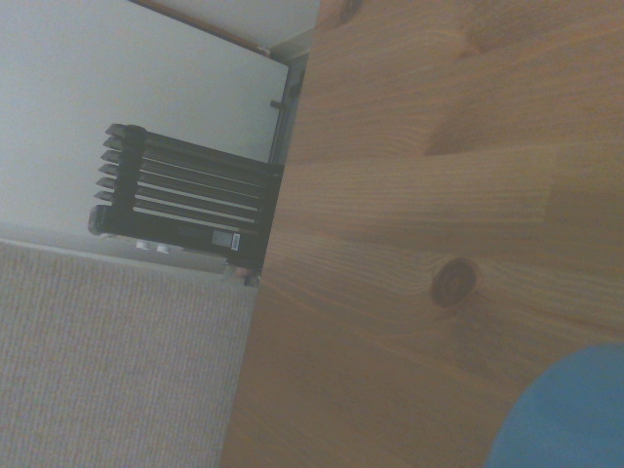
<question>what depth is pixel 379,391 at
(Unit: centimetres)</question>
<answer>27.8 cm</answer>
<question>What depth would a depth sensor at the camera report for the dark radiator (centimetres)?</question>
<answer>165.5 cm</answer>
